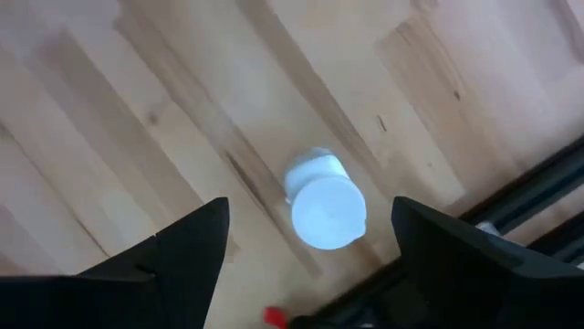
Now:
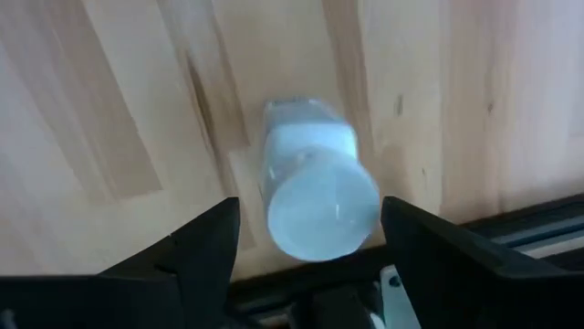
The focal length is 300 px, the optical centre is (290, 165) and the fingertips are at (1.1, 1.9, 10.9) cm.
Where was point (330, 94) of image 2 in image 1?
[327, 138]
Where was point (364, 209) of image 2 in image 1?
[355, 204]
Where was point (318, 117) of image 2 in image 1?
[313, 156]
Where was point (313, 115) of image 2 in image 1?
[309, 156]
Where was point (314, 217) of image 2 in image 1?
[323, 216]
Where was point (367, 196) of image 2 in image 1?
[354, 196]
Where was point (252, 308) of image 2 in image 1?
[343, 321]
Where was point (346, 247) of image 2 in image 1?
[353, 229]
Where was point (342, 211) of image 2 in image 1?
[341, 211]
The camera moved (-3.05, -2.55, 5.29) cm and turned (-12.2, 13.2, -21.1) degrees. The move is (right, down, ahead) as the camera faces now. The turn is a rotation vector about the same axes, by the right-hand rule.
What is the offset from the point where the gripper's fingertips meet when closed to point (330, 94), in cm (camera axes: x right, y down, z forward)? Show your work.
In image 1: (327, 138)
Lens distortion: small
Corrected for the turn = (327, 138) rotated by (12.2, -13.2, 21.1) degrees = (279, 76)
Disparity in x = 279 - 330 = -51 px
Pixels from centre = 279 - 290 = -11 px
Depth = (focal length · move right - pixels from centre · move ahead) / disparity = (300 · (-3.05) - (-11) · 5.29) / (-51) = (-915 - (-58.19)) / (-51) = -856.81 / (-51) = 16.8 cm
Right of the camera = (x - centre x) · depth / focal length = (330 - 290) · 16.8 / 300 = 2.2 cm
Down from the camera = (y - centre y) · depth / focal length = (94 - 165) · 16.8 / 300 = -4.0 cm
From the fingertips = (right, down, depth) - fingertips = (2.2, -4.0, 16.8) - (1.1, 1.9, 10.9) = (1.1, -5.9, 5.9) cm
Between the fingers? no
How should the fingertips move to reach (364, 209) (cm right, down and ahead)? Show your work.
In image 1: (355, 204)
Lens distortion: small
Corrected for the turn = (355, 204) rotated by (12.2, -13.2, 21.1) degrees = (280, 149)
Disparity in x = 280 - 364 = -84 px
Pixels from centre = 280 - 290 = -10 px
Depth = (focal length · move right - pixels from centre · move ahead) / disparity = (300 · (-3.05) - (-10) · 5.29) / (-84) = (-915 - (-52.9)) / (-84) = -862.1 / (-84) = 10.3 cm
Right of the camera = (x - centre x) · depth / focal length = (364 - 290) · 10.3 / 300 = 2.5 cm
Down from the camera = (y - centre y) · depth / focal length = (209 - 165) · 10.3 / 300 = 1.5 cm
From the fingertips = (right, down, depth) - fingertips = (2.5, 1.5, 10.3) - (1.1, 1.9, 10.9) = (1.4, -0.4, -0.6) cm
Between the fingers? yes
